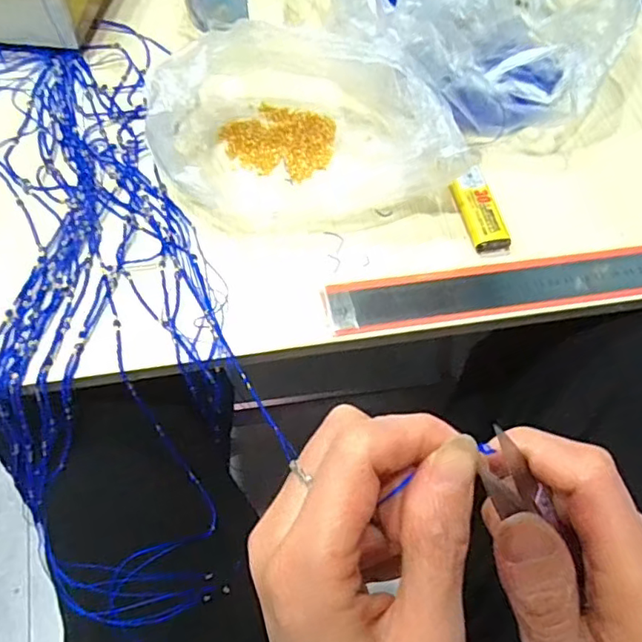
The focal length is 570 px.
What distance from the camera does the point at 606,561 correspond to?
161 mm

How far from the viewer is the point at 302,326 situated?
328mm

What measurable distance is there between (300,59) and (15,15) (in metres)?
0.215

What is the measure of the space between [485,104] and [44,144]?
11.64 inches

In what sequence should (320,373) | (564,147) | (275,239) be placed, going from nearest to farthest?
(275,239)
(564,147)
(320,373)

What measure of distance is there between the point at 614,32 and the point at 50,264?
0.396 metres

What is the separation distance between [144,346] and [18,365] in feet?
0.218

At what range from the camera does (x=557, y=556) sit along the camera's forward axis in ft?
0.518

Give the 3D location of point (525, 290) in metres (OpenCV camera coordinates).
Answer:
(0.126, -0.019, 0.350)

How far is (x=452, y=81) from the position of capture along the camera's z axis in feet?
1.192

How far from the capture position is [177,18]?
453mm

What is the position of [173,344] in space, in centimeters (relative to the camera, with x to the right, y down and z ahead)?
(-8.1, 1.3, 31.4)

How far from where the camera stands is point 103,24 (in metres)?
0.451

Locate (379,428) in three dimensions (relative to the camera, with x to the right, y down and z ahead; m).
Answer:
(0.016, 0.030, 0.155)

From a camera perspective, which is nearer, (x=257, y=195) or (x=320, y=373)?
(x=257, y=195)

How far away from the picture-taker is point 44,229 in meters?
0.350

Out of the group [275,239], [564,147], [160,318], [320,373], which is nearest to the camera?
[160,318]

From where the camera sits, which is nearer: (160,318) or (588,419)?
(160,318)

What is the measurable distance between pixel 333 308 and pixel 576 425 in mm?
195

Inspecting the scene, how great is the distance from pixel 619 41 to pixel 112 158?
1.133 ft

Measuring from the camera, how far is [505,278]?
351 mm

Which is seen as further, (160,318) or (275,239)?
(275,239)

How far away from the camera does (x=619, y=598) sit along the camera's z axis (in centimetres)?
15.8
